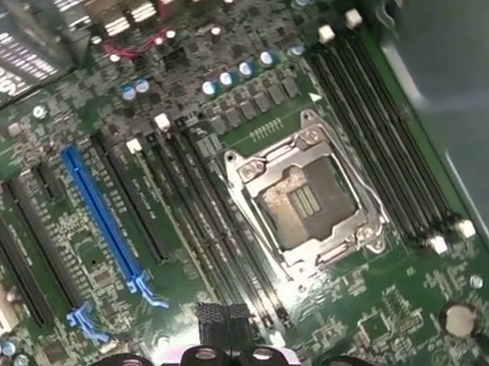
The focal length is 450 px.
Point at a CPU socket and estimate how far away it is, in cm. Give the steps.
Location: (300, 191)
Opposite edges: (257, 230), (356, 168)
Span in pixels = √((356 - 257)² + (230 - 168)²) = 117 px
True span ≈ 7.6 cm
Depth = focal length × true span / span in pixels = 450 × 7.6 / 117 = 29.2 cm
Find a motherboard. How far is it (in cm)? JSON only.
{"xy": [246, 164], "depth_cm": 28.5}
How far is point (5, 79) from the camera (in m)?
0.247
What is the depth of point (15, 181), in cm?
27.7
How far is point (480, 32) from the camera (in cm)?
21.3
